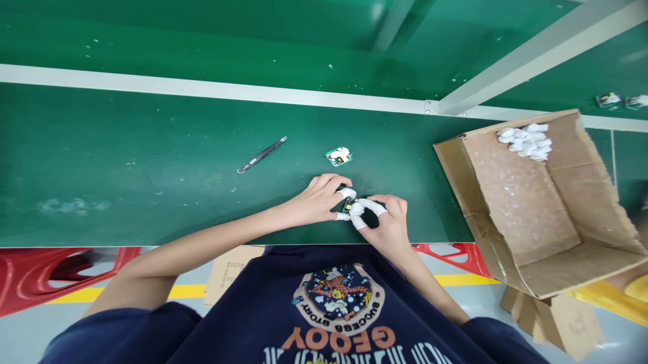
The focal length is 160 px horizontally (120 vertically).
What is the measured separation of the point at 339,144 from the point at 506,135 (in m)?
0.369

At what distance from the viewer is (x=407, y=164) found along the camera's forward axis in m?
0.327

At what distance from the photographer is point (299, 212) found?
248 millimetres

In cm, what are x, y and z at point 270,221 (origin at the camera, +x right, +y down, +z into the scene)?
(-8.8, 7.9, 24.8)

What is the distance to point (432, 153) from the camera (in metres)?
0.334

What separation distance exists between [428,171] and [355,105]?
23.5 centimetres

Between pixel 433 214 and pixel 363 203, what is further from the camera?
pixel 433 214

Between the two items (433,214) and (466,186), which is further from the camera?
(433,214)

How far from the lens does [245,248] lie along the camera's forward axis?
84.9cm

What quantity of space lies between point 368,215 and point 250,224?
20.7 centimetres

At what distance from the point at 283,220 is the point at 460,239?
0.371m

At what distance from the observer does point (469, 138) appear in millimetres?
345

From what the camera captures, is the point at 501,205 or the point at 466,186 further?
the point at 501,205

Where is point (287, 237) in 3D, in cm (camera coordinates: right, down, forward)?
(-7.2, 13.1, 29.1)

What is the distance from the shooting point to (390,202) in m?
0.259

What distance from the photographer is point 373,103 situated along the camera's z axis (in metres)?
0.329

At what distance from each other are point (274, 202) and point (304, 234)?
96 millimetres

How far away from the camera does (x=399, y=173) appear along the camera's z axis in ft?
1.066

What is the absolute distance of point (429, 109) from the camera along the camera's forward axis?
34.0 centimetres

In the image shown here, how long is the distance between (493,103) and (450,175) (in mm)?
755

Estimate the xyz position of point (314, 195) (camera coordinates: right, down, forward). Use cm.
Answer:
(-2.0, 2.5, 25.8)
